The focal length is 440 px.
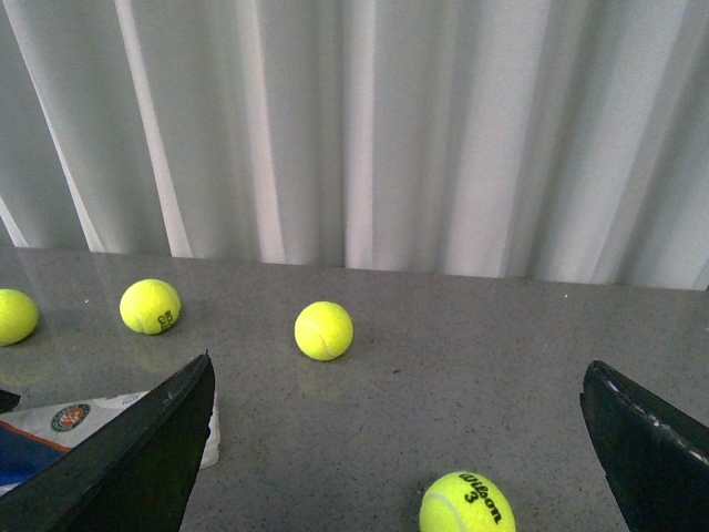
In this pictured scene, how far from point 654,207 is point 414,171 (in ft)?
1.20

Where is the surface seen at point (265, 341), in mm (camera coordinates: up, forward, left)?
(-89, 554, 113)

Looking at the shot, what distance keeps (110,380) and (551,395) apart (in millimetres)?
490

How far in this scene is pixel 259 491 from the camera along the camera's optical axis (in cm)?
37.7

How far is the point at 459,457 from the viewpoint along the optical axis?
16.07 inches

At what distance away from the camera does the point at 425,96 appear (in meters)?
0.59

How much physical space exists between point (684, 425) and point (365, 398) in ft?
1.36

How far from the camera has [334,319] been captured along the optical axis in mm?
503

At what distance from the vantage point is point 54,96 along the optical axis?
1.978 ft

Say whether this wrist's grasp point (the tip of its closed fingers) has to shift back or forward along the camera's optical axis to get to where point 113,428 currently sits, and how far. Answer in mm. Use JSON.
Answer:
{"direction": "back", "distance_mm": 27}

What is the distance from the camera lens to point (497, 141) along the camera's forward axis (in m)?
0.59

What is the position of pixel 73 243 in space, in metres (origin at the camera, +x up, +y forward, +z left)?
(0.049, 0.771, 0.496)

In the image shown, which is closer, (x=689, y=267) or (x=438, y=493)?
(x=438, y=493)

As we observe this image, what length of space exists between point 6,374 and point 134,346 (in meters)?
0.14

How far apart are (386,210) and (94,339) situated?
1.417 feet

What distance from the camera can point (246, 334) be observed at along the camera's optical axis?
22.33 inches

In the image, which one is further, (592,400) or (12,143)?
(12,143)

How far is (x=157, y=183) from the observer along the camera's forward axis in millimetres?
668

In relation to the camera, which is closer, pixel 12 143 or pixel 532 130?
pixel 532 130

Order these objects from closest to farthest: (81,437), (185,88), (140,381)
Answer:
(81,437) < (140,381) < (185,88)

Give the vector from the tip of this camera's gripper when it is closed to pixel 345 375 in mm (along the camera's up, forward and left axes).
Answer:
(-96, 403, 19)

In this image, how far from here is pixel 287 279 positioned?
0.69m

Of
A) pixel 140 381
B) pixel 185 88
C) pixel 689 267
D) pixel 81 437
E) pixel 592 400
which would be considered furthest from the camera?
pixel 689 267

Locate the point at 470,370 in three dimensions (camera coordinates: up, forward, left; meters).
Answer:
(-0.116, 0.513, -0.134)

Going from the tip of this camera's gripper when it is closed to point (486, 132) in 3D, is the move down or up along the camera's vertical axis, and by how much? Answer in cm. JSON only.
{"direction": "up", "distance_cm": 20.9}

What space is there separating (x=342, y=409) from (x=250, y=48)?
45.5cm

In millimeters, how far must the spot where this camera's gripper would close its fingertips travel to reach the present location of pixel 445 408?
390
